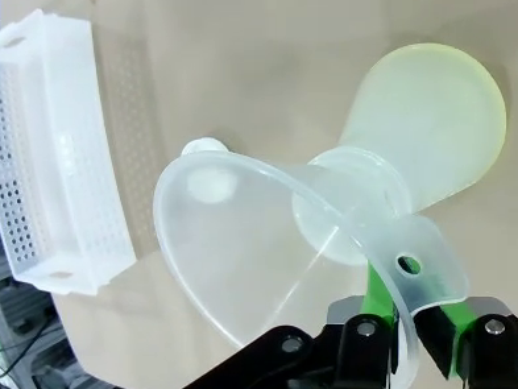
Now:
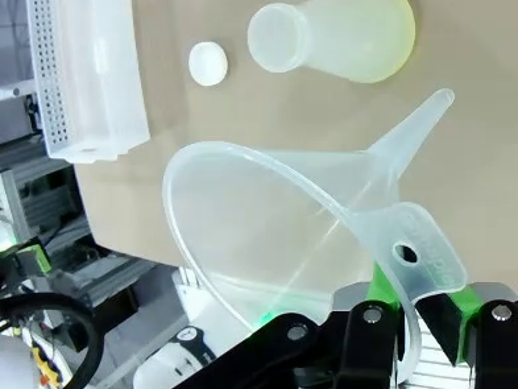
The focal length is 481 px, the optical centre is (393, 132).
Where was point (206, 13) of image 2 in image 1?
[199, 98]
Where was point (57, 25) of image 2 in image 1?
[11, 113]
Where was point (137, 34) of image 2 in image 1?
[109, 127]
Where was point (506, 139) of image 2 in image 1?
out of view
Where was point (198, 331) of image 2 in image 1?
out of view
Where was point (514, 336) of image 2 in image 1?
on the gripper
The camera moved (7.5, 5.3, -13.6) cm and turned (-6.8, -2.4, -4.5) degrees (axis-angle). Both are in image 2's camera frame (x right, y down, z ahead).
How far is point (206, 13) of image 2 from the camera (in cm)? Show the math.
Match in image 1: (199, 98)
Lens distortion: too large to triangulate
Depth ≈ 53.8 cm
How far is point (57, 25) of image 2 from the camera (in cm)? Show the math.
Match in image 1: (11, 113)
Lens distortion: too large to triangulate
Depth ≈ 63.9 cm
